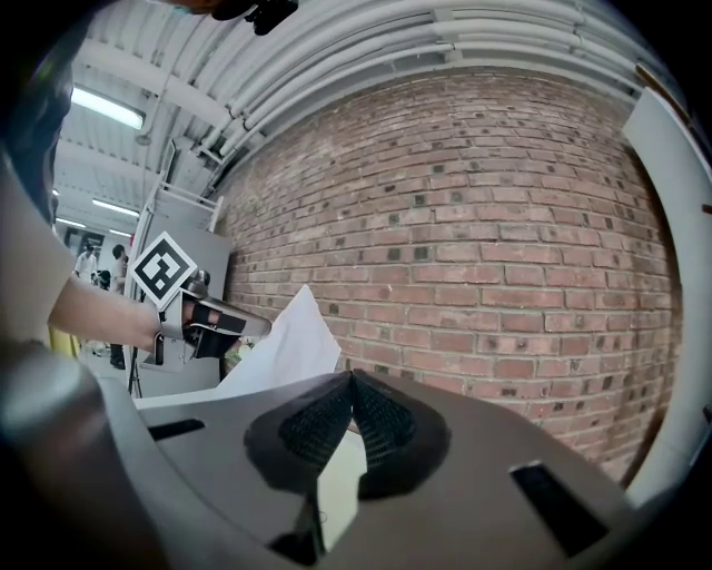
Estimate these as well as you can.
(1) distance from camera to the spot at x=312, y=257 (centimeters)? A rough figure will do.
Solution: The estimated depth of the spot at x=312, y=257 from the camera is 64 centimeters.
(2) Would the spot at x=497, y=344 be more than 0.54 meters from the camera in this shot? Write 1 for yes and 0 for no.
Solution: 0
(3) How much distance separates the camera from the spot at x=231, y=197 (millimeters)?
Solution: The spot at x=231, y=197 appears at a camera distance of 1229 millimeters.
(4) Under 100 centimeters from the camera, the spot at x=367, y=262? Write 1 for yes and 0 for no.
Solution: 1
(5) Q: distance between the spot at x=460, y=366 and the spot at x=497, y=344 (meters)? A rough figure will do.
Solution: The spot at x=497, y=344 lies at a distance from the spot at x=460, y=366 of about 0.11 meters.
